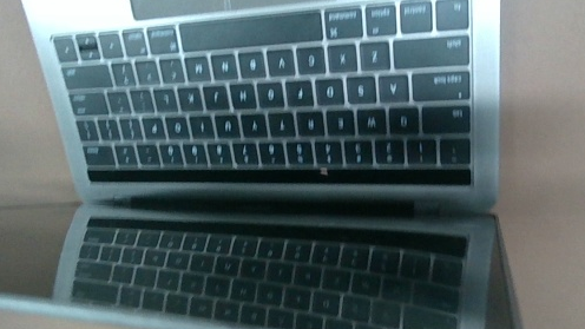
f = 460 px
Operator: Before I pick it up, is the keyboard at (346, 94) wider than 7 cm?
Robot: Yes.
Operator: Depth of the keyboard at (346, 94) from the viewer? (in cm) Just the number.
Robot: 27
